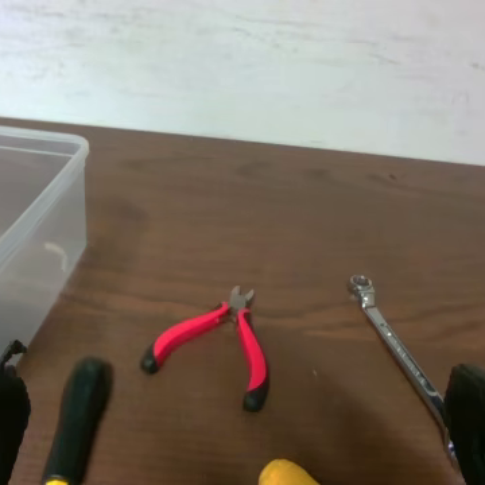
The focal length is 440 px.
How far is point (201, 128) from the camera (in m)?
0.580
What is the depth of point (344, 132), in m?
0.570
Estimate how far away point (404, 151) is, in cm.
58.1
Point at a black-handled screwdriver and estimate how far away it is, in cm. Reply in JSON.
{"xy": [84, 395], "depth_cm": 25.3}
